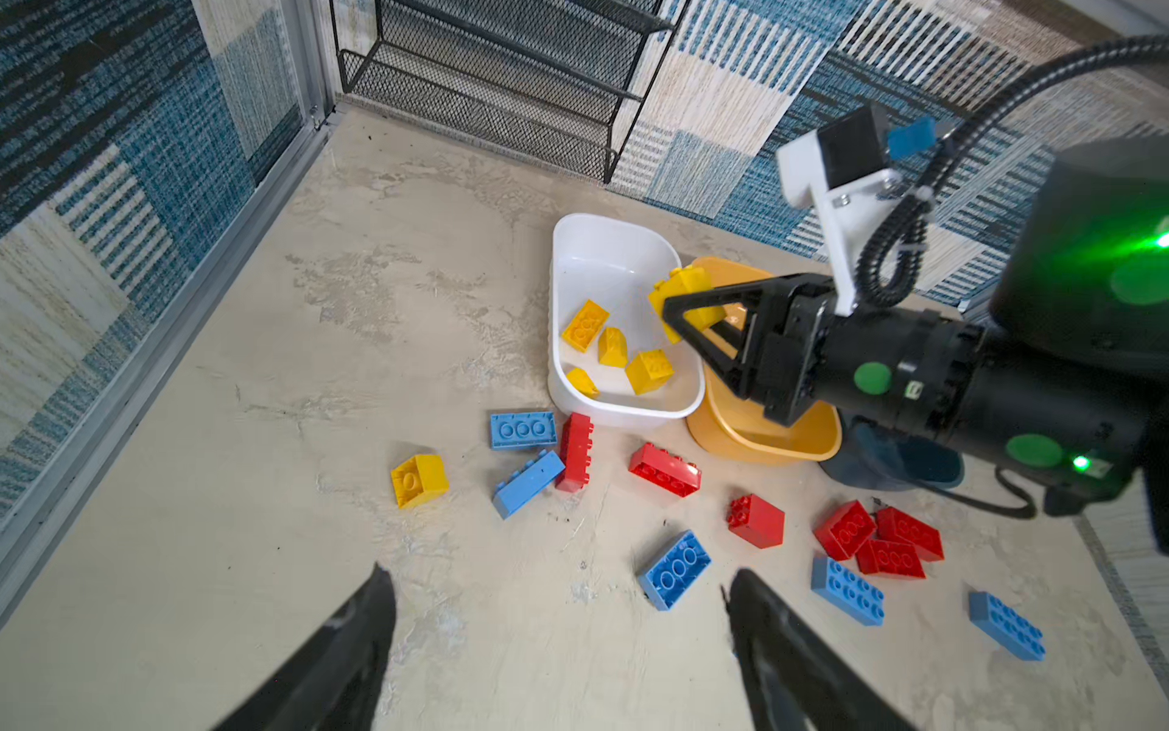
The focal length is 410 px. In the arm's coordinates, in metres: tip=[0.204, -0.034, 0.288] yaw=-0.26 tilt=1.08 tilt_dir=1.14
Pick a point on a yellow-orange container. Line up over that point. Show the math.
Yellow-orange container: at (716, 432)
Where the gripper would land: (463, 627)
Error right in the picture: about 0.231 m
Error up in the picture: about 0.160 m
Picture right, in the arm's axes = (cos(yaw), sin(yaw)) = (cos(-0.26), sin(-0.26)) = (0.966, -0.257)
Picture up, in the arm's axes = (-sin(yaw), cos(yaw)) = (0.257, 0.966)
Move = error right * picture right + error up * picture up = 0.231 * (0.966, -0.257) + 0.160 * (0.257, 0.966) = (0.264, 0.095) m
Goal = tip + move = (0.204, -0.034) + (0.264, 0.095) = (0.468, 0.061) m
Length of the move = sqrt(0.264^2 + 0.095^2) = 0.281 m
Lined up to begin with (within 0.02 m)? 0.281 >= 0.02, so no
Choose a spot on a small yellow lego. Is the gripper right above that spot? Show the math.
Small yellow lego: at (590, 318)
Where the gripper would land: (463, 627)
Error right in the picture: about 0.105 m
Error up in the picture: about 0.288 m
Picture right, in the arm's axes = (cos(yaw), sin(yaw)) = (cos(-0.26), sin(-0.26)) = (0.966, -0.257)
Picture up, in the arm's axes = (-sin(yaw), cos(yaw)) = (0.257, 0.966)
Move = error right * picture right + error up * picture up = 0.105 * (0.966, -0.257) + 0.288 * (0.257, 0.966) = (0.175, 0.251) m
Goal = tip + move = (0.204, -0.034) + (0.175, 0.251) = (0.379, 0.217) m
Length of the move = sqrt(0.175^2 + 0.251^2) = 0.306 m
Lined up (within 0.02 m)? 0.306 >= 0.02, so no
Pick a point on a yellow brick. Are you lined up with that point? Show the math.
Yellow brick: at (610, 348)
Where the gripper would land: (463, 627)
Error right in the picture: about 0.127 m
Error up in the picture: about 0.251 m
Picture right, in the arm's axes = (cos(yaw), sin(yaw)) = (cos(-0.26), sin(-0.26)) = (0.966, -0.257)
Picture up, in the arm's axes = (-sin(yaw), cos(yaw)) = (0.257, 0.966)
Move = error right * picture right + error up * picture up = 0.127 * (0.966, -0.257) + 0.251 * (0.257, 0.966) = (0.187, 0.210) m
Goal = tip + move = (0.204, -0.034) + (0.187, 0.210) = (0.391, 0.176) m
Length of the move = sqrt(0.187^2 + 0.210^2) = 0.281 m
Lined up (within 0.02 m)? 0.281 >= 0.02, so no
